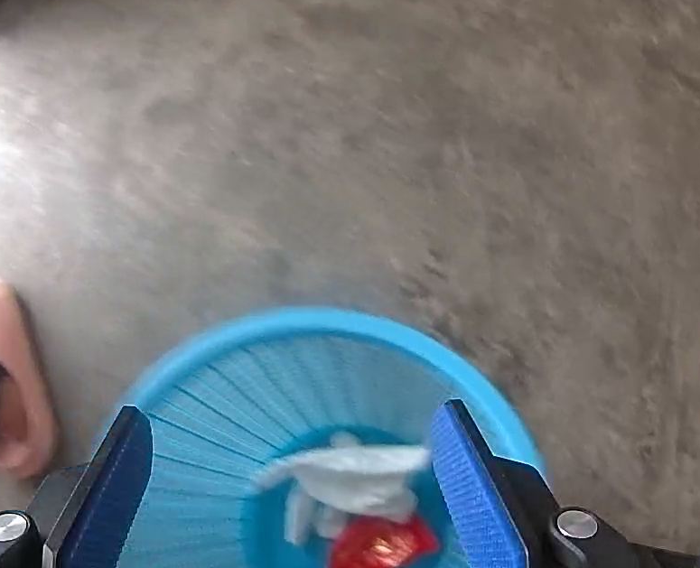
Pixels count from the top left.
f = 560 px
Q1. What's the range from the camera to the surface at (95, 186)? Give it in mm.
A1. 624 mm

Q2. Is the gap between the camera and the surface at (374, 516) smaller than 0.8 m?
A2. Yes

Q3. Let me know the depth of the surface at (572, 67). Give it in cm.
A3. 61.6 cm

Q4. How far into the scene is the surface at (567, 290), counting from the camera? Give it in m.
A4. 0.522 m

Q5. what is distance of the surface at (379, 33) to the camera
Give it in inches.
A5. 26.0 in

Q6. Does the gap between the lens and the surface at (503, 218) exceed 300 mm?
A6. Yes

